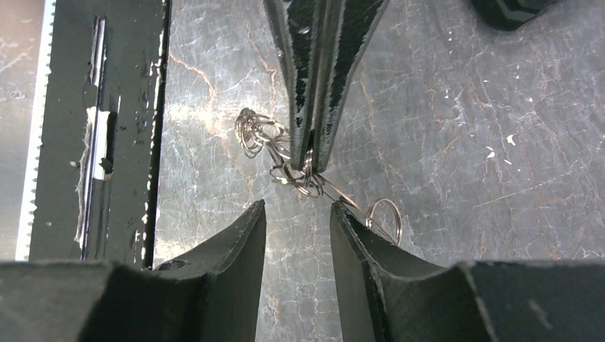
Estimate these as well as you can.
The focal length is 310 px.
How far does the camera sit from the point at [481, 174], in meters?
0.301 meters

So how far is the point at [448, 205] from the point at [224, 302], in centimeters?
28.3 centimeters

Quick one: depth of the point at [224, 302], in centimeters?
6.6 centimeters

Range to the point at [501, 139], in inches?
11.9 inches

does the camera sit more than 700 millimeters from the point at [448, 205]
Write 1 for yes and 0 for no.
0

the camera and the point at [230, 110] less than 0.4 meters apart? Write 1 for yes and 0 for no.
1

